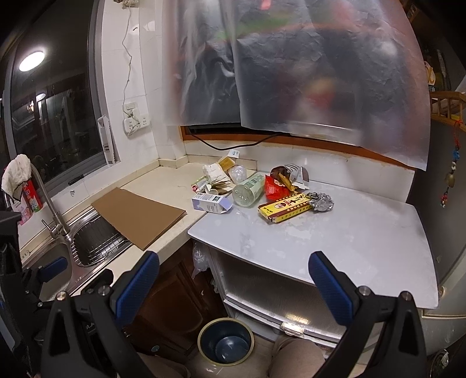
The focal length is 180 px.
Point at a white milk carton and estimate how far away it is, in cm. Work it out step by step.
Pixel: (211, 203)
Edge pixels: (192, 202), (233, 204)
Apparent span = sqrt((233 - 192)^2 + (204 - 202)^2) = 41 px
True span ≈ 11.5 cm
Distance = focal length * true span / apparent span = 180 * 11.5 / 41 = 50.5 cm
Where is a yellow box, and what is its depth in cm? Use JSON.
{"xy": [287, 208], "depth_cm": 42.4}
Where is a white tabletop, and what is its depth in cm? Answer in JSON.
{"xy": [335, 241], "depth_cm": 34.0}
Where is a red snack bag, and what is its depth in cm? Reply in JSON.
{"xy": [275, 187], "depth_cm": 50.9}
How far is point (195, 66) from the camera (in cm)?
53.8
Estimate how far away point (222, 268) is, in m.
0.503
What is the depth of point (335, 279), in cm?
7.7
